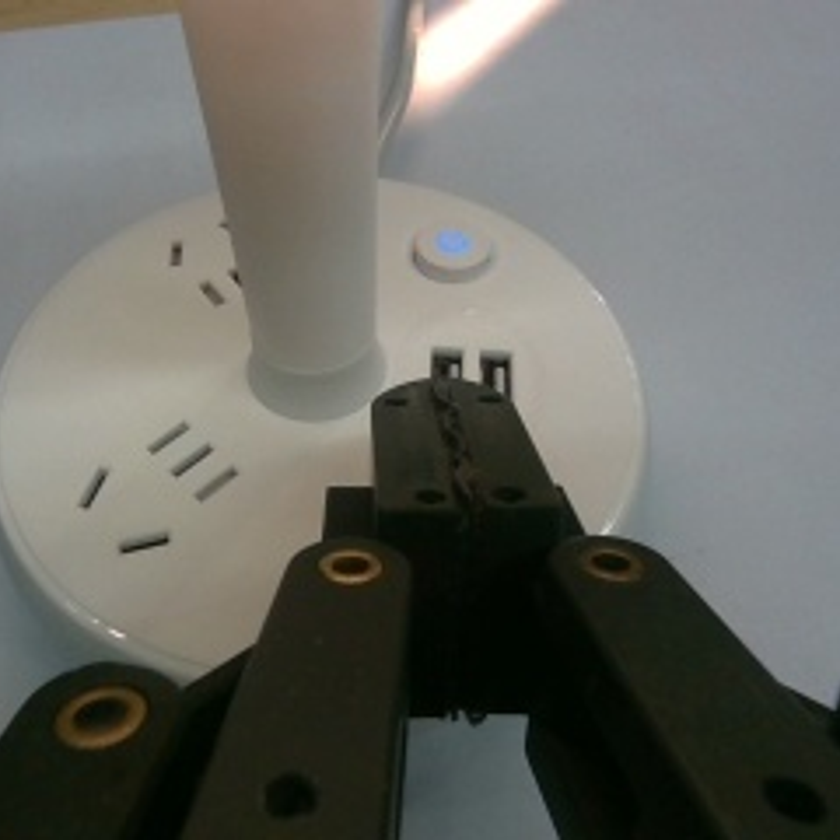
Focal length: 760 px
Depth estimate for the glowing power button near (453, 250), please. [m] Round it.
0.15 meters
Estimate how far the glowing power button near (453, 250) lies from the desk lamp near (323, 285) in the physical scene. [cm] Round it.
5 centimeters
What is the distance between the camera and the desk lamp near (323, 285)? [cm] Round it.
11 centimeters
